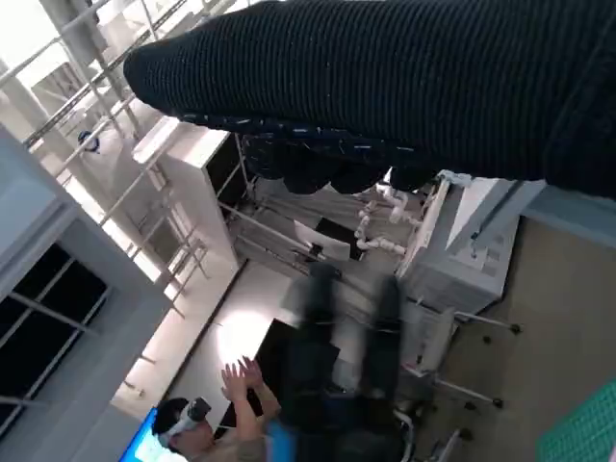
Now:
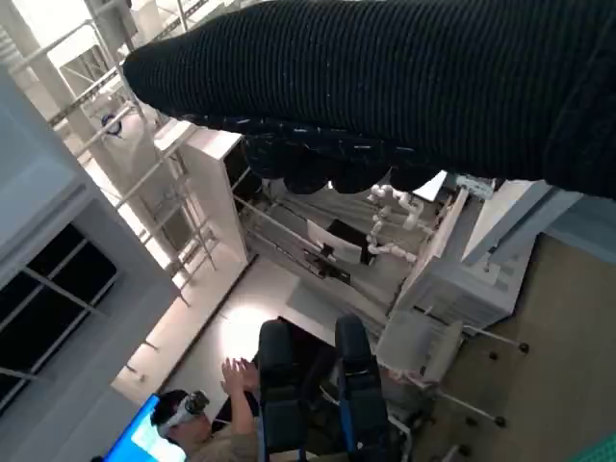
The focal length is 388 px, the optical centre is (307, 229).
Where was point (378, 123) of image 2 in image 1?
on the gripper
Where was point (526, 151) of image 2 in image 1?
on the gripper
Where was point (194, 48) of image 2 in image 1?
on the gripper
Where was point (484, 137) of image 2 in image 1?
on the gripper
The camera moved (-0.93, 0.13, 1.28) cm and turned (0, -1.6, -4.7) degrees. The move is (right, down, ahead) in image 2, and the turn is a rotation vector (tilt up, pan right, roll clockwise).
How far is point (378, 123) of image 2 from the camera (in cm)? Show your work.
In image 1: it moves with the camera, so can't triangulate
Estimated depth ≈ 7.2 cm
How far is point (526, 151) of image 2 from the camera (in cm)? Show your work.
In image 1: it moves with the camera, so can't triangulate
Estimated depth ≈ 6.4 cm
